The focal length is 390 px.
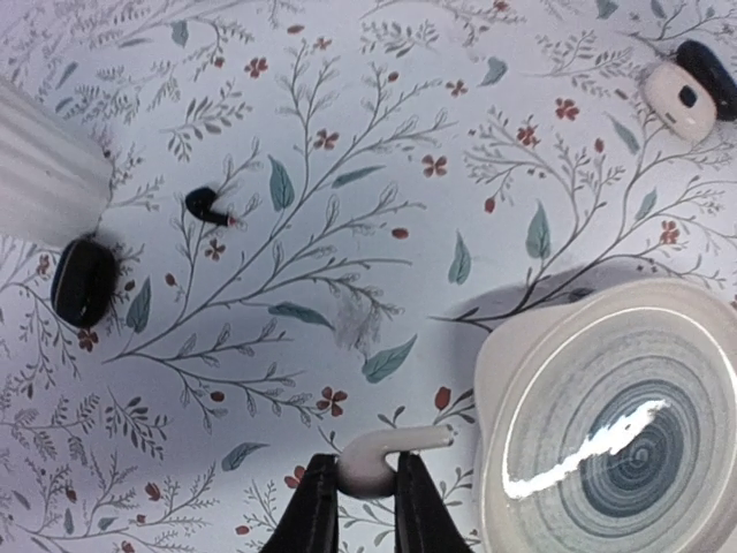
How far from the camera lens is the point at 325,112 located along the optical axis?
0.215m

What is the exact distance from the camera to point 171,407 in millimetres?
194

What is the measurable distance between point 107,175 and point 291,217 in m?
0.138

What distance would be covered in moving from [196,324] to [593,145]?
0.813ft

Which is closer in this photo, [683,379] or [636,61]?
[683,379]

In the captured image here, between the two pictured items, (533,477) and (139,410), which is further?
(139,410)

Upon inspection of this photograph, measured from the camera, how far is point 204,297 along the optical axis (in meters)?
0.203

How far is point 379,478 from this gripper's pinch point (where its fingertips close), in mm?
13

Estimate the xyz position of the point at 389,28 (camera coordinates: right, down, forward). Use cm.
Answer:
(1.6, -15.8, 22.3)

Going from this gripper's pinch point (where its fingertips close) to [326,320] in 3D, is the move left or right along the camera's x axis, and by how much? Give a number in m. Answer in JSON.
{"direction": "left", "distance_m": 0.020}

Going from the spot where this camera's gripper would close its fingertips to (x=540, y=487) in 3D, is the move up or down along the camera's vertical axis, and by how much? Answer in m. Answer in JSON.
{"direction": "down", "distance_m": 0.053}

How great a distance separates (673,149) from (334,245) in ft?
0.729

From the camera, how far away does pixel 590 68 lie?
0.205 m

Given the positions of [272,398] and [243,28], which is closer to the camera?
[272,398]

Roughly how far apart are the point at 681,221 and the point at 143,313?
32.5cm

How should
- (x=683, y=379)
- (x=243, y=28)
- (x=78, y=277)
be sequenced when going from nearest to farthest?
(x=683, y=379)
(x=78, y=277)
(x=243, y=28)

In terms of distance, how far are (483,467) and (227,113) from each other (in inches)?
9.51

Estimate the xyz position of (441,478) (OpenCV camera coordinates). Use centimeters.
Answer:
(3.8, 10.2, 17.4)

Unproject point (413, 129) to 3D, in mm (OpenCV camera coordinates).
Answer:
(27, -78, 208)

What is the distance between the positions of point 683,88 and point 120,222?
0.370m

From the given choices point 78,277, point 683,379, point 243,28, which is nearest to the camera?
point 683,379

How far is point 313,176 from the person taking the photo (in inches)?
8.21

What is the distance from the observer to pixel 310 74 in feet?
0.729

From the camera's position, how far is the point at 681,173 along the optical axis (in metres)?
0.187

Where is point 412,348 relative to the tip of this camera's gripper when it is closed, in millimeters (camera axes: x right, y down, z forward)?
(23, -14, 94)

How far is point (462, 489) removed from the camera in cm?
17.1

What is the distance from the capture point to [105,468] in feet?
0.624
